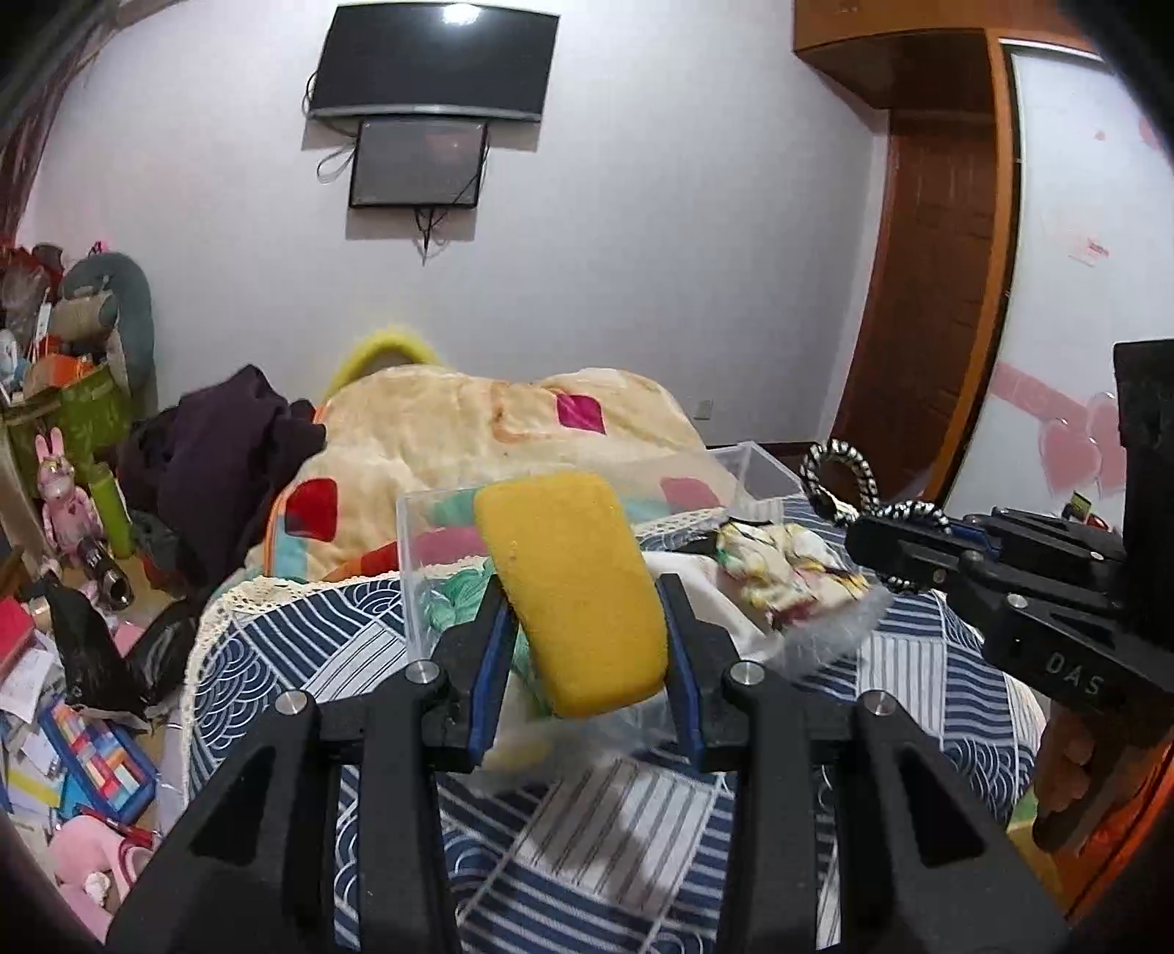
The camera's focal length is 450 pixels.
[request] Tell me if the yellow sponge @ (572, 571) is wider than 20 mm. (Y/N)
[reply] Y
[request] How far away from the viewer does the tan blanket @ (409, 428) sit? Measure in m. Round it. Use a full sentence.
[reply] The distance between the lens and the tan blanket @ (409, 428) is 0.66 m.
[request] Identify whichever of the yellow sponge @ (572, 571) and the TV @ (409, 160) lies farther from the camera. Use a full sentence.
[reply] In this photo, of the yellow sponge @ (572, 571) and the TV @ (409, 160), the more distant one is the TV.
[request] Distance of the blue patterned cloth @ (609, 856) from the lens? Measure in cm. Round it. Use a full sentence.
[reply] The distance between the lens and the blue patterned cloth @ (609, 856) is 15 cm.
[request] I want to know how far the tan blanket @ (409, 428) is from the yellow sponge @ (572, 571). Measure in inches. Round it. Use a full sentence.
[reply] As the crow flies, the tan blanket @ (409, 428) to the yellow sponge @ (572, 571) is 25 in.
